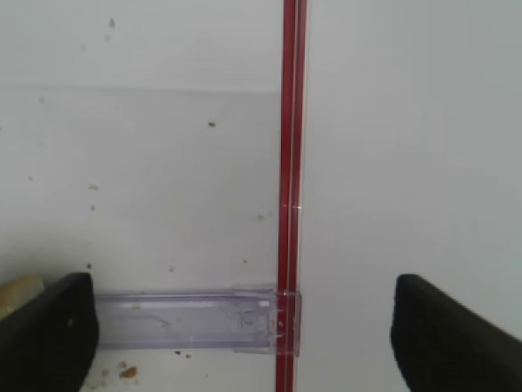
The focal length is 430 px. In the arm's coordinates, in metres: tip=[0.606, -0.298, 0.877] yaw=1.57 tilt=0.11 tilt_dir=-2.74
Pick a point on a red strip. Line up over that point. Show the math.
Red strip: at (294, 41)
Going straight down, the gripper lands at: (252, 194)
Offset right in the image ~ 0.019 m
Offset up in the image ~ 0.075 m
Image right, in the arm's axes = (cos(yaw), sin(yaw)) = (cos(1.57), sin(1.57)) = (0.001, 1.000)
Image up, in the arm's axes = (-sin(yaw), cos(yaw)) = (-1.000, 0.001)
Move = offset right * image right + offset up * image up = 0.019 * (0.001, 1.000) + 0.075 * (-1.000, 0.001) = (-0.075, 0.019) m
New position = tip + move = (0.606, -0.298) + (-0.075, 0.019) = (0.531, -0.279) m
Distance to move = sqrt((-0.075)**2 + 0.019**2) = 0.077 m
Lined up to begin with (within 0.02 m)? 0.077 >= 0.02, so no
